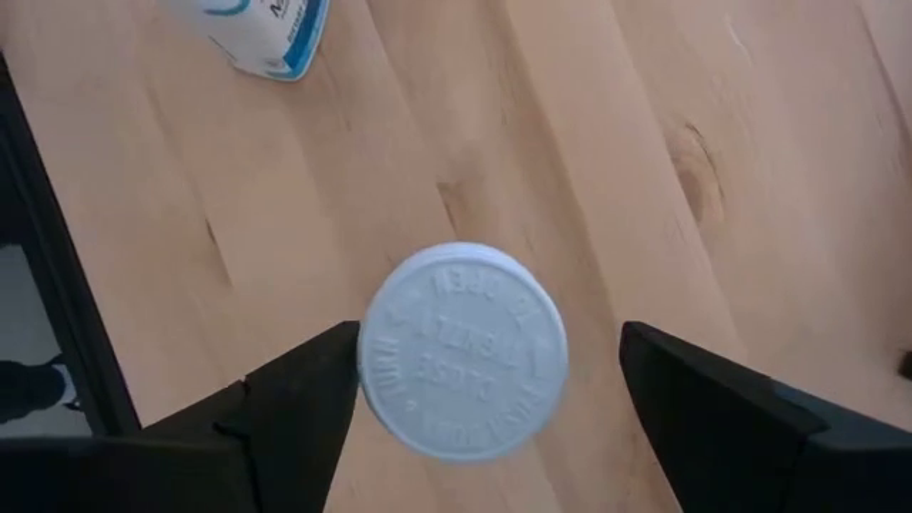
The span of the white cap at 463,337 from edge to edge is 4.2 cm.
